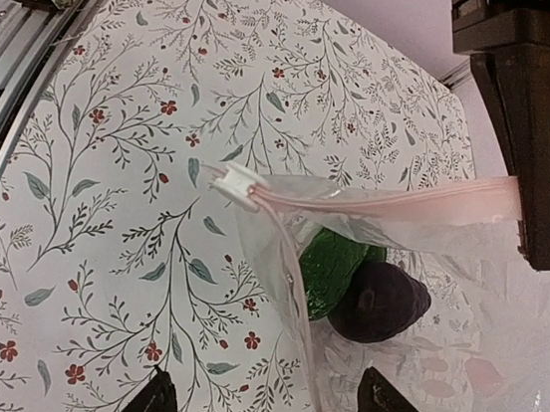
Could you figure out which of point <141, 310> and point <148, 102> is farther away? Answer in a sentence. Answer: Comparing how far point <141, 310> and point <148, 102> are from the camera, the farther is point <148, 102>.
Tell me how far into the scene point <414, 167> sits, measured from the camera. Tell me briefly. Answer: Along the camera's viewing axis, point <414, 167> is 51.0 centimetres out.
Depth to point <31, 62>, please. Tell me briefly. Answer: Point <31, 62> has a depth from the camera of 27.8 centimetres.
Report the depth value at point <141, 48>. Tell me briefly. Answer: The image puts point <141, 48> at a depth of 34.6 centimetres.
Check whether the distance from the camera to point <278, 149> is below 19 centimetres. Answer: No.
